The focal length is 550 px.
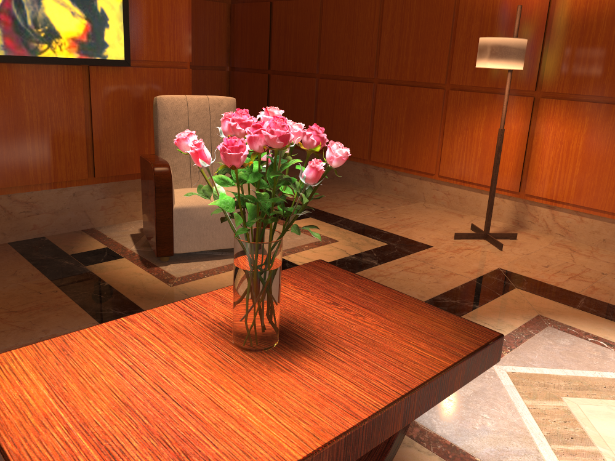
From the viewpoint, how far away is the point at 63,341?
4.46ft

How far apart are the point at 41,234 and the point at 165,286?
123cm

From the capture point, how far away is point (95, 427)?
1064 millimetres

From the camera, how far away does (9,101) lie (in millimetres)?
3267

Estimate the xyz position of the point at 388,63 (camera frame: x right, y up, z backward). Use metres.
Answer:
(0.76, 1.57, -5.08)

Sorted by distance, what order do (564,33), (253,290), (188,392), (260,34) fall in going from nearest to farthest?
1. (188,392)
2. (253,290)
3. (564,33)
4. (260,34)

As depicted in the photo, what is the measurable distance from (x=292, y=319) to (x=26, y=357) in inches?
26.3

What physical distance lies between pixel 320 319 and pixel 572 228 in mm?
3319

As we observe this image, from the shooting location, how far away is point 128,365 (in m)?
1.27

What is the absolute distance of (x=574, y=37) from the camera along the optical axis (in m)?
3.88

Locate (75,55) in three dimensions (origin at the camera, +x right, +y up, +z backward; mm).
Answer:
(-1463, 1102, -3396)

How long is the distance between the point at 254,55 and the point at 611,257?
4.43m

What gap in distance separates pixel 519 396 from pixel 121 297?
1.94 metres

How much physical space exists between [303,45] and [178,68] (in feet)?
7.31

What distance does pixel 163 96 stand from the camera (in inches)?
138

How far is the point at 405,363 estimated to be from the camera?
1.35 m

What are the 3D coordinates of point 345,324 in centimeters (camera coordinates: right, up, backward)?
(10, -26, -153)

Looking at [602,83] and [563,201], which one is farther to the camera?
[563,201]

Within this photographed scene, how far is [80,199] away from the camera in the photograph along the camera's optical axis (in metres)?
3.77

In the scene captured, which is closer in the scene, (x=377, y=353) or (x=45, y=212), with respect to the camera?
(x=377, y=353)

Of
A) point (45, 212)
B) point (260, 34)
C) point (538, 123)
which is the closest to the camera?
point (45, 212)

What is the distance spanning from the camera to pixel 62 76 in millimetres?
3437
